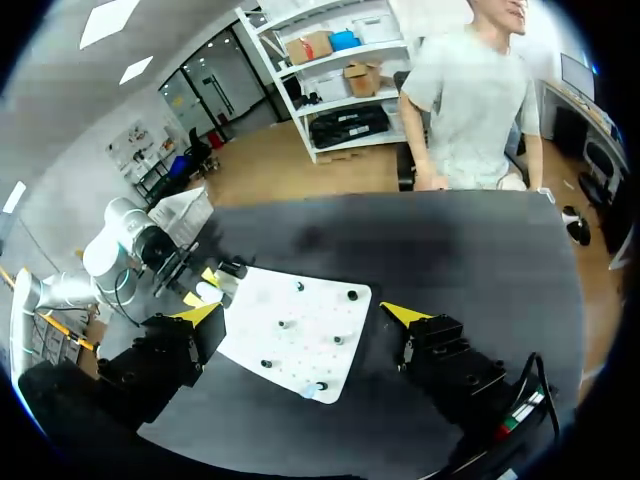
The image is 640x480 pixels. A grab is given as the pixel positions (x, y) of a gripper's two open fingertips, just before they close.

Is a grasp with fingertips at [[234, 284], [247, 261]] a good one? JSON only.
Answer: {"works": true}

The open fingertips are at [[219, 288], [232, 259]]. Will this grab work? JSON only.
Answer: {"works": false, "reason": "blocked"}

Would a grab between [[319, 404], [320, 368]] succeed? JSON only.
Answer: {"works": true}

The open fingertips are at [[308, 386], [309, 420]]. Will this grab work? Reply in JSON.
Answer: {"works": false, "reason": "misses"}

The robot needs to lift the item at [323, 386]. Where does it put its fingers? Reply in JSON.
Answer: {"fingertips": [[319, 373], [320, 399]]}

